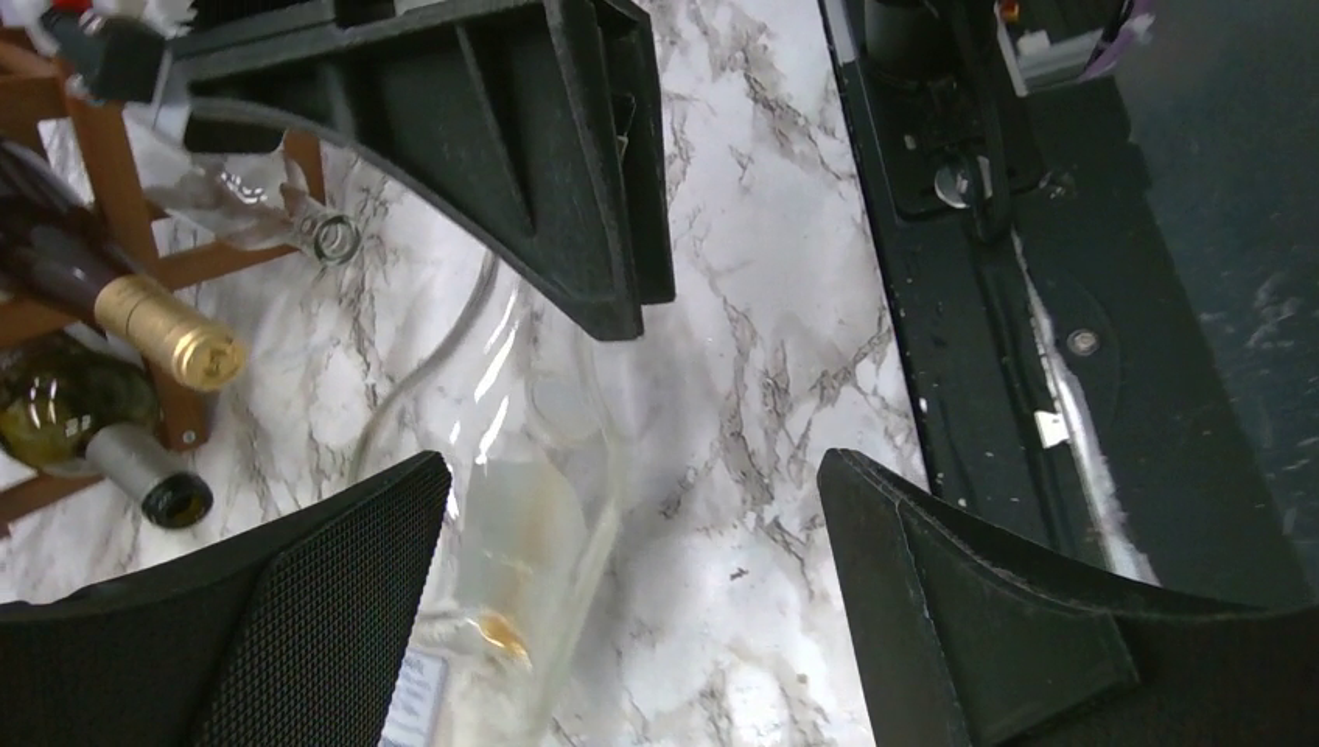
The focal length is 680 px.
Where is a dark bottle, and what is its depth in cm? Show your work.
Pixel: (80, 408)
Edges: (84, 476), (134, 365)
Apparent size = √((134 - 84)² + (476 - 365)²) = 122 px
Actual size ≈ 6.4 cm
Depth = focal length × actual size / apparent size = 680 × 6.4 / 122 = 35.7 cm
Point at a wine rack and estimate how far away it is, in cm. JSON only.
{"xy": [34, 100], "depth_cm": 31.3}
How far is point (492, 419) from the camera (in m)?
0.39
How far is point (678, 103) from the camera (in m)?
0.41
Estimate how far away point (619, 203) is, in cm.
15.9
